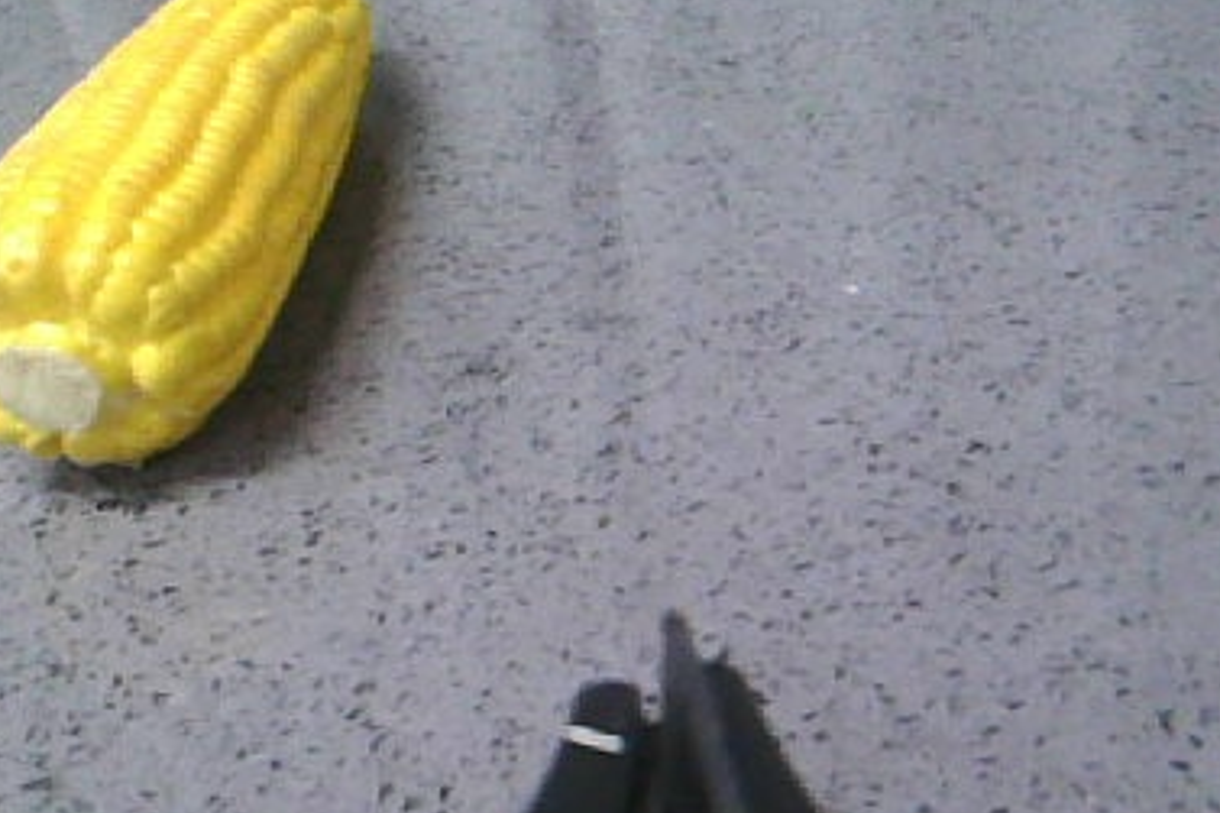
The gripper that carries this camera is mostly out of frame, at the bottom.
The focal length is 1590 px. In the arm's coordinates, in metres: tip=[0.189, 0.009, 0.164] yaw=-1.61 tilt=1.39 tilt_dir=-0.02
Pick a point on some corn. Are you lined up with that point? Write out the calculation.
Corn: at (108, 283)
Spot straight below the gripper: below the image
Error right in the image ≈ -0.084 m
Error up in the image ≈ 0.125 m
Image right, in the arm's axes = (cos(yaw), sin(yaw)) = (cos(-1.61), sin(-1.61)) = (-0.039, -0.999)
Image up, in the arm's axes = (-sin(yaw), cos(yaw)) = (0.999, -0.039)
Move = error right · image right + error up · image up = -0.084 · (-0.039, -0.999) + 0.125 · (0.999, -0.039) = (0.128, 0.079) m
New position = tip + move = (0.189, 0.009) + (0.128, 0.079) = (0.317, 0.088) m
Distance to move = √(0.128² + 0.079²) = 0.150 m
Lined up (within 0.02 m)? 0.150 ≥ 0.02, so no
